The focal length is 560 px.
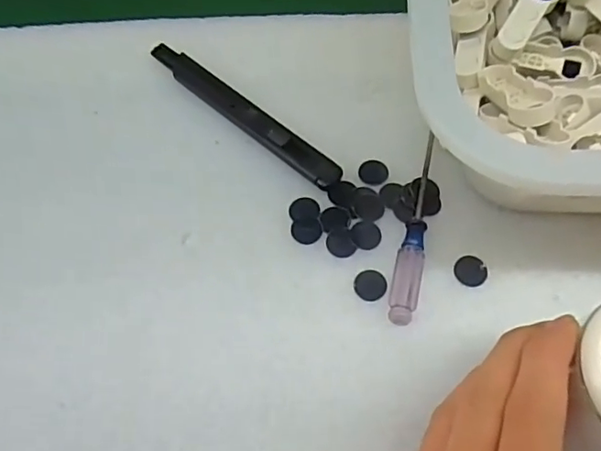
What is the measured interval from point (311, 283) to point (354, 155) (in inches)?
2.96

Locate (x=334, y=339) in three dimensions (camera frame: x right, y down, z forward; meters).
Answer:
(0.016, 0.052, 0.253)

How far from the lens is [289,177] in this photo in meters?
0.290

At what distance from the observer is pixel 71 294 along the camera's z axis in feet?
1.800

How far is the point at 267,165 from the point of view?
0.294 m

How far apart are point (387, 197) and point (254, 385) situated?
0.112 m

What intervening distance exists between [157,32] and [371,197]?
16.5cm

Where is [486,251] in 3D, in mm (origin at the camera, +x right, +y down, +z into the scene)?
(90, 13, 268)

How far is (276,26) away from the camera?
0.339 meters

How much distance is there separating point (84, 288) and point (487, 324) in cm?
42.6

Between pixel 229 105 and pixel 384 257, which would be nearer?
pixel 384 257

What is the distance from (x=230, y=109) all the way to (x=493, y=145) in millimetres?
156

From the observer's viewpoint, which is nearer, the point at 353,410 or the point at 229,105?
the point at 353,410

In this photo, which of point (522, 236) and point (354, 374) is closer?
point (354, 374)

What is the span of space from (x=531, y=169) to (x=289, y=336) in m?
0.125

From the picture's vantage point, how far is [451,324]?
251 mm

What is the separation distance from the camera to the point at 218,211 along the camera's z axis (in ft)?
0.945

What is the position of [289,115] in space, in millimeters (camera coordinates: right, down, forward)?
(-6, -62, 316)

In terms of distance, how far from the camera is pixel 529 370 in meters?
0.185

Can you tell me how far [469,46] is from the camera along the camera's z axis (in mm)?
283

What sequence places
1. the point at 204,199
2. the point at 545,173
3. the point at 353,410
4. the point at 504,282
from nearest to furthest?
the point at 545,173 < the point at 353,410 < the point at 504,282 < the point at 204,199

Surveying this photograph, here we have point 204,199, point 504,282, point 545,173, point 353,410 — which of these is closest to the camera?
point 545,173

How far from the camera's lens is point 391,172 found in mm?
289
